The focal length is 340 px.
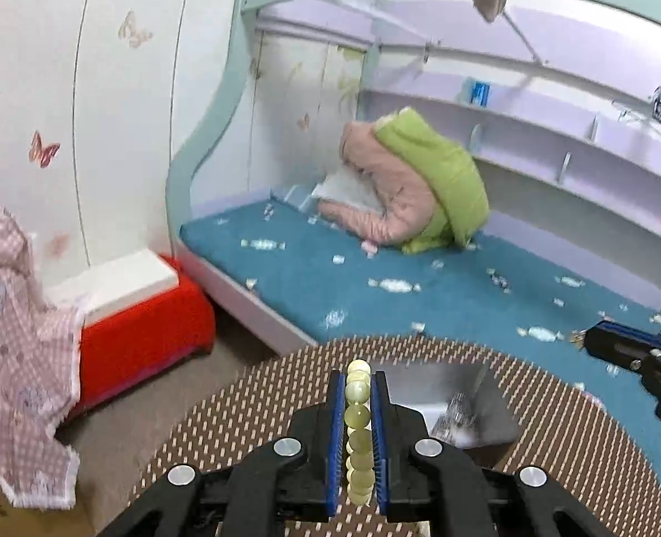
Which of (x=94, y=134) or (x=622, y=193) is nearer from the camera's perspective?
(x=94, y=134)

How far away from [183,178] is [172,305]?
1.744 feet

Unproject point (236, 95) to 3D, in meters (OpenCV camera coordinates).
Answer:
(-0.406, -0.738, 1.284)

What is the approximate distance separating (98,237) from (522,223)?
186.6 cm

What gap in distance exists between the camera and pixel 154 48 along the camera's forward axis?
0.941 metres

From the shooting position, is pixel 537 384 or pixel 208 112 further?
pixel 208 112

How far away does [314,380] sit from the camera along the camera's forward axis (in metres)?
0.359

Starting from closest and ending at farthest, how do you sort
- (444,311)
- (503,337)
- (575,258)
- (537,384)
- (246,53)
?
1. (537,384)
2. (503,337)
3. (444,311)
4. (246,53)
5. (575,258)

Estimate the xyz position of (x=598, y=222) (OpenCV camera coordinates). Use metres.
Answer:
(1.205, -0.240, 1.192)

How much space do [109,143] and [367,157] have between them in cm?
101.0

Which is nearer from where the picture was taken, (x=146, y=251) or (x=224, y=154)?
(x=146, y=251)

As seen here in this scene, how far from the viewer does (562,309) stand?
104.0cm

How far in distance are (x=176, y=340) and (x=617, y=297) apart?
187.0cm

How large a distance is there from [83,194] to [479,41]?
72.92 inches

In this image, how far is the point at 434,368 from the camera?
0.979 feet

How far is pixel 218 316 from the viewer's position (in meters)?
1.511

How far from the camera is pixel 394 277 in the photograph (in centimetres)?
114.4

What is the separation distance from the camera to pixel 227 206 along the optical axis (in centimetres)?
150.6

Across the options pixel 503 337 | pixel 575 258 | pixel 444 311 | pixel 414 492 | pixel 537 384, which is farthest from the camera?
pixel 575 258

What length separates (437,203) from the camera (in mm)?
1251

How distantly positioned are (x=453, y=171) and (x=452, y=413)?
45.06 inches

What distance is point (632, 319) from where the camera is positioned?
99.9 cm

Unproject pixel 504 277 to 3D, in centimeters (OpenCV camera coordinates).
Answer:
(68.3, 2.6, 122.4)
